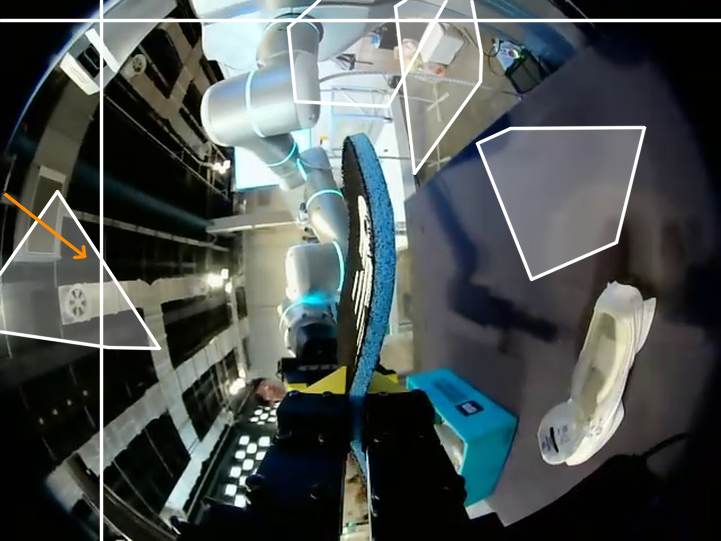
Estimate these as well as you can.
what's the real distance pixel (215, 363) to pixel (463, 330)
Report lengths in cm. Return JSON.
{"value_cm": 744.2}
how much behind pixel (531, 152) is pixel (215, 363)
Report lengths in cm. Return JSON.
{"value_cm": 560.3}
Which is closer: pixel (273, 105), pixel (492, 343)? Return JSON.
{"value": "pixel (273, 105)"}
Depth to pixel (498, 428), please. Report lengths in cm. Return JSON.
{"value_cm": 35.2}
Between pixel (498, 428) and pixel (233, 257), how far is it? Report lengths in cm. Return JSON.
{"value_cm": 798.3}
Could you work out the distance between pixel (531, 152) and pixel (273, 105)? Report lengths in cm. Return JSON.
{"value_cm": 43.9}
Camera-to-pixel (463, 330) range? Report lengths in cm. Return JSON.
{"value_cm": 61.8}
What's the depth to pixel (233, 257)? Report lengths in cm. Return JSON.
{"value_cm": 698.9}
